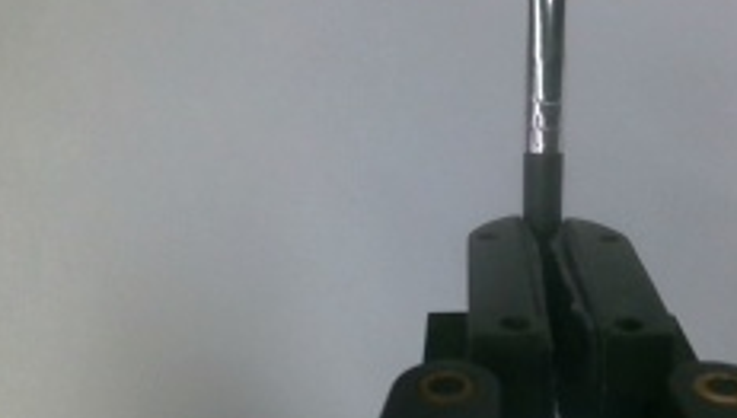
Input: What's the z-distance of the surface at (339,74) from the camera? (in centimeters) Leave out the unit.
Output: 22.6
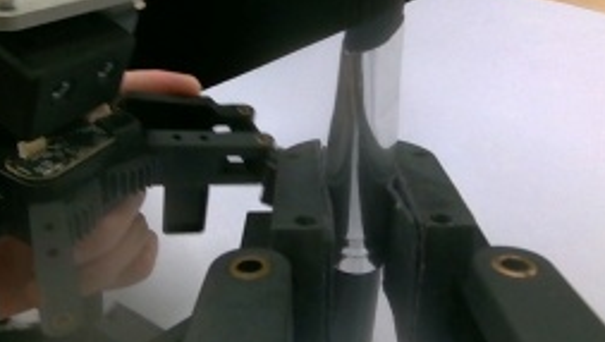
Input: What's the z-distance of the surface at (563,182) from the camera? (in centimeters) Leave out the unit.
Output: 28.9
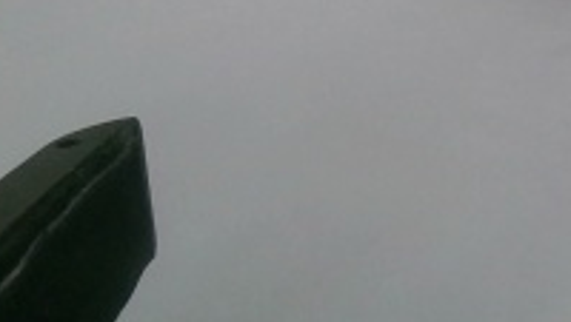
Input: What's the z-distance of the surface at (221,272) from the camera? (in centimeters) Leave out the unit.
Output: 22.0
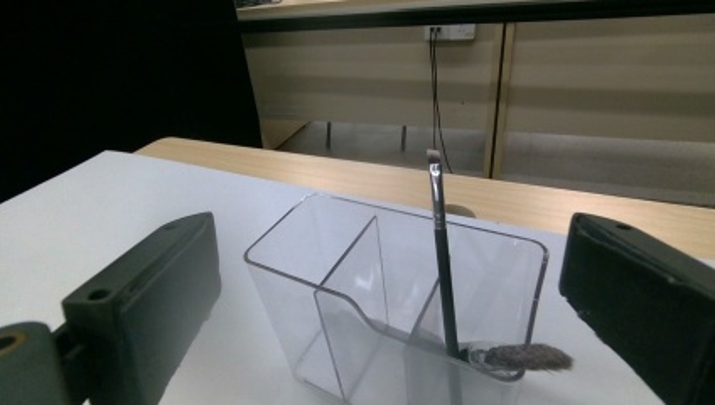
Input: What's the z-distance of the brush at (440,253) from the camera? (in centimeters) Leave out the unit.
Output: 16.8
